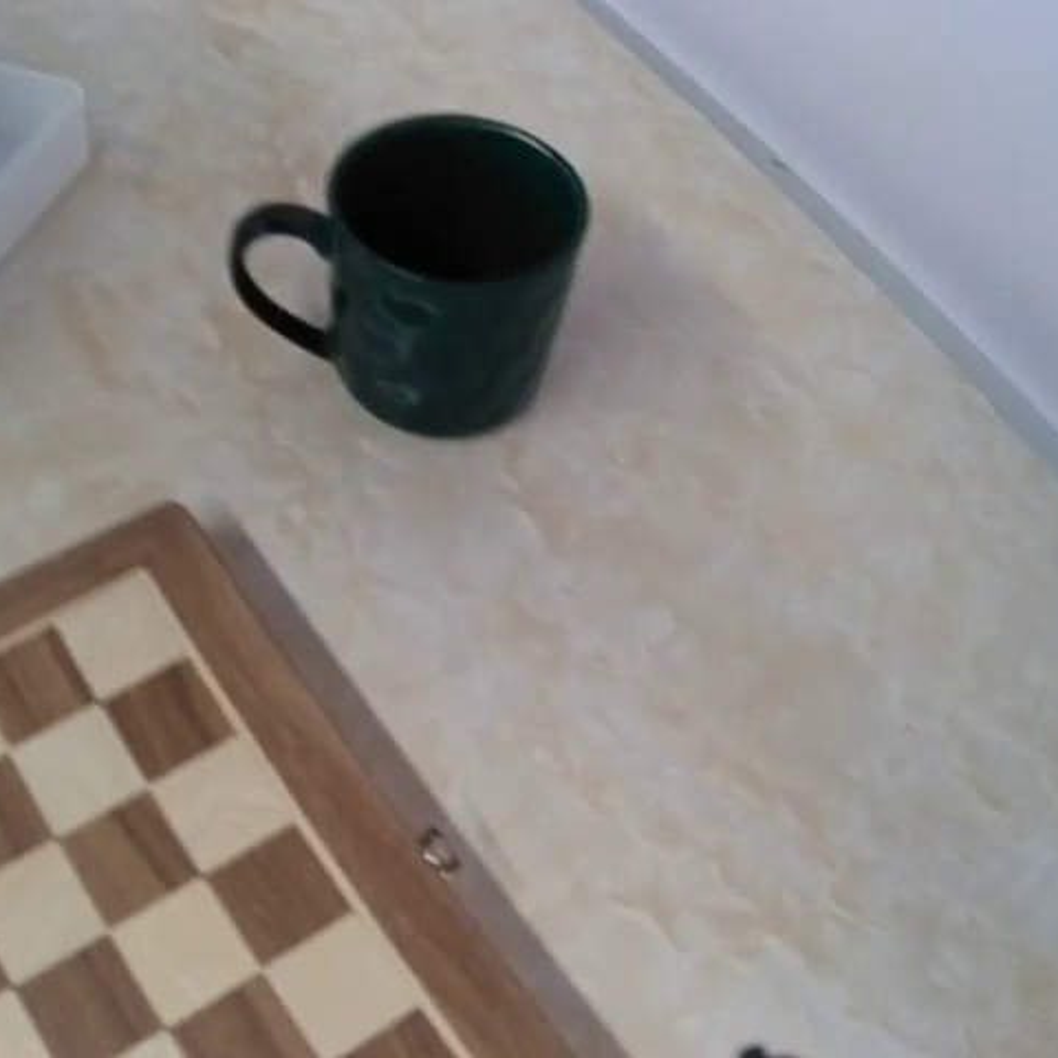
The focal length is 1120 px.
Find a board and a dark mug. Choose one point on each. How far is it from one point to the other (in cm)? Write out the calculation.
Board: at (82, 832), depth ~ 29.8 cm
Dark mug: at (450, 236), depth ~ 42.9 cm
Offset across the image ~ 22.2 cm
Depth offset = 42.9 - 29.8 = 13.1 cm
Straight-line distance = sqrt(offset across the image**2 + depth offset**2) = sqrt(22.2**2 + 13.1**2) = 25.8 cm
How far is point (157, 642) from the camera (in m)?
0.333
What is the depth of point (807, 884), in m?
0.340
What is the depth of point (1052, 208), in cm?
43.8
